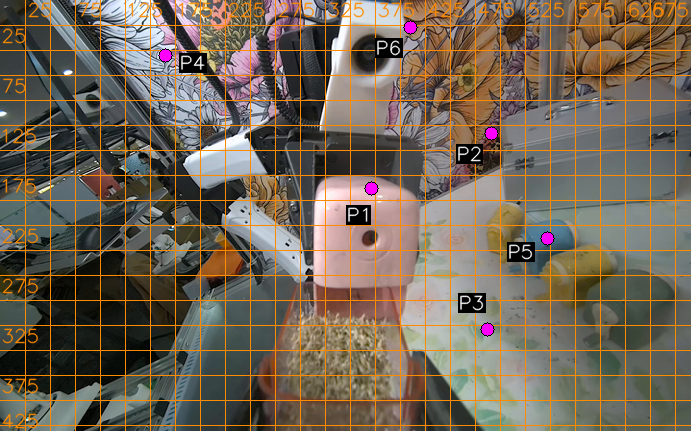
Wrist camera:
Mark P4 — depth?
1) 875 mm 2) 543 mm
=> 2
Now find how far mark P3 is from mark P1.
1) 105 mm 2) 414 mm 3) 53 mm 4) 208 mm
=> 2
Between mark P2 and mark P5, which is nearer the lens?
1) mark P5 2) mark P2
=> 1
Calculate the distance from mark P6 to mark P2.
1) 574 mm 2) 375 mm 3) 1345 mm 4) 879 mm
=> 2
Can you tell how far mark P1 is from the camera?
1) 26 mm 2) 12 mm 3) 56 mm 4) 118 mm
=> 4
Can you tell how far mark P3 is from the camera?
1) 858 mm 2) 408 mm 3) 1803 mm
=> 2
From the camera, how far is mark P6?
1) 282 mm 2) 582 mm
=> 2
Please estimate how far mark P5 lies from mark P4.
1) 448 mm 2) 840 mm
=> 2
